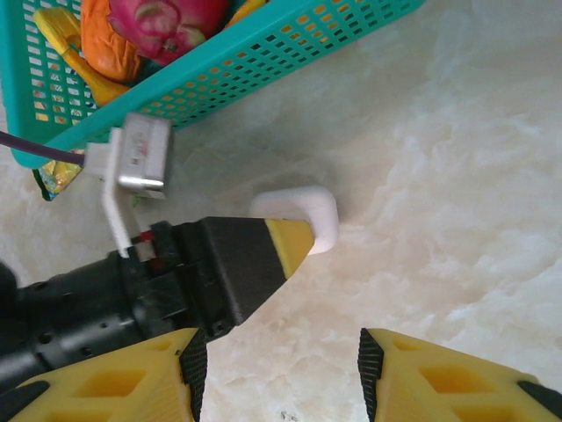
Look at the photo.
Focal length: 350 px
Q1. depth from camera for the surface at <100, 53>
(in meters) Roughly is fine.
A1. 0.30 meters.

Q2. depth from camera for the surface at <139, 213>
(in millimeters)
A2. 349 millimeters.

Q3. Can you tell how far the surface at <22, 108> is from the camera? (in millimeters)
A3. 273 millimeters.

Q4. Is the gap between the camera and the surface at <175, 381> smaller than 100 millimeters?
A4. Yes.

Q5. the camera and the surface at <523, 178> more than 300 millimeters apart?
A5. No.

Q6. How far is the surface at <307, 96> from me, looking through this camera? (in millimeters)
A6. 270 millimeters.

